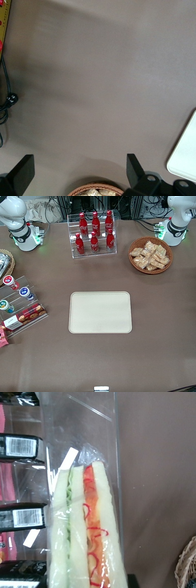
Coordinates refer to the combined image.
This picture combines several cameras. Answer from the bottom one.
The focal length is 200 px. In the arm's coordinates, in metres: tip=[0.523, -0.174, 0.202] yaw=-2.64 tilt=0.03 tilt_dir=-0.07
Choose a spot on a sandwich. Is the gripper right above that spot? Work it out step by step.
Sandwich: pixel (86, 544)
Going straight down, the gripper lands at: (91, 581)
Error right in the picture ≈ -0.001 m
Error up in the picture ≈ 0.033 m
Picture right, in the arm's axes = (cos(yaw), sin(yaw)) = (cos(-2.64), sin(-2.64)) = (-0.877, -0.481)
Picture up, in the arm's axes = (-sin(yaw), cos(yaw)) = (0.481, -0.877)
Move = error right * picture right + error up * picture up = -0.001 * (-0.877, -0.481) + 0.033 * (0.481, -0.877) = (0.017, -0.028) m
Target = tip + move = (0.523, -0.174) + (0.017, -0.028) = (0.540, -0.202) m
Length of the move = sqrt(0.017^2 + (-0.028)^2) = 0.033 m
Lined up (within 0.02 m)? 0.033 >= 0.02, so no
